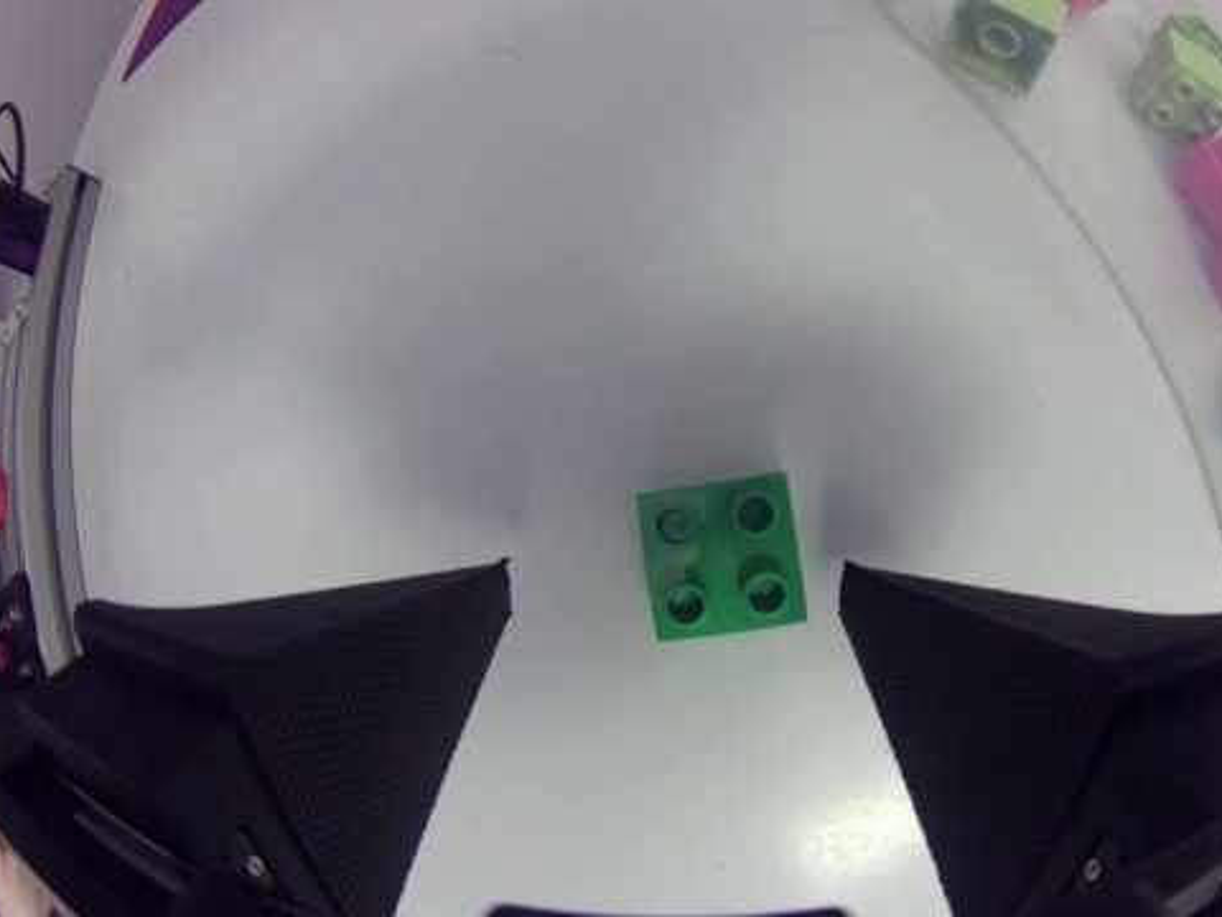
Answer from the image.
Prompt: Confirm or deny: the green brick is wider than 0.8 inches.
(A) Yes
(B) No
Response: (A) Yes

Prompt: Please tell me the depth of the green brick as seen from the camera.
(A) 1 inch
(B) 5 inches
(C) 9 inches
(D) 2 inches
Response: (B) 5 inches

